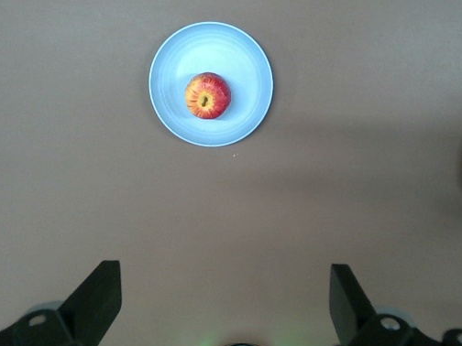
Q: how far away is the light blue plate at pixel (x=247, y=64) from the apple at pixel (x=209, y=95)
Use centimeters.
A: 9.3 centimeters
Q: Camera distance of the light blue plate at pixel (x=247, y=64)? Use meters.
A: 0.583 meters
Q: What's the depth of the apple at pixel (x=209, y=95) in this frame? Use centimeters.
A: 53.8 centimeters
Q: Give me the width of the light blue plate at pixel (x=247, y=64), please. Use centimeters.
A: 20.2 centimeters
